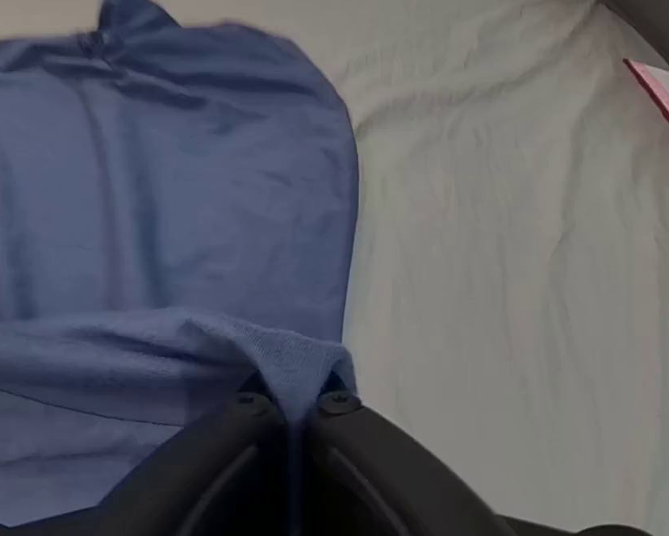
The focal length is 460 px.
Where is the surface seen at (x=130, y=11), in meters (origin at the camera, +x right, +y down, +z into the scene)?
(-0.167, -0.204, 0.305)

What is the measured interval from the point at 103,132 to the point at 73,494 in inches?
9.35

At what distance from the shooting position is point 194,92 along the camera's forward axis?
319mm

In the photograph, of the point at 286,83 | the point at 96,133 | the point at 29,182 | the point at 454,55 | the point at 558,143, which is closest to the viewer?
the point at 29,182

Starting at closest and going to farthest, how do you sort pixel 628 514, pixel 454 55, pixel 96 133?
pixel 628 514, pixel 96 133, pixel 454 55

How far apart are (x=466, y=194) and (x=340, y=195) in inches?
4.04

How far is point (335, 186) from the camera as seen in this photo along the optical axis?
11.86 inches

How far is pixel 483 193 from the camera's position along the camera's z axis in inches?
13.28

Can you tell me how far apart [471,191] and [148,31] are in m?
0.287

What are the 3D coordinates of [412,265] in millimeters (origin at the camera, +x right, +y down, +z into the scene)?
(50, -1, 290)

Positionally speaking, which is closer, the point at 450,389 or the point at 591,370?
the point at 450,389

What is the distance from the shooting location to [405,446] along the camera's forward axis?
0.271 feet

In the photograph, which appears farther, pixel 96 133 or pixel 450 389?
pixel 96 133

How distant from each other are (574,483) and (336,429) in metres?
0.223

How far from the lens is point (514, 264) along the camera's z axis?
0.306m

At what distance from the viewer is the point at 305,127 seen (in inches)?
12.89

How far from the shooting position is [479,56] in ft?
1.497

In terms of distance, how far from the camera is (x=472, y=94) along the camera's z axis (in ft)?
1.343

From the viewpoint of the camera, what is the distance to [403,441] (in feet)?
0.278

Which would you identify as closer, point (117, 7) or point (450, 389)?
point (450, 389)

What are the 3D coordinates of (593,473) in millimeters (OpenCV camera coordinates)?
(155, 129, 235)

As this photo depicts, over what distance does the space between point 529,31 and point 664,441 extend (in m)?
0.522

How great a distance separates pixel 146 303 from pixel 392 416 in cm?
14.5
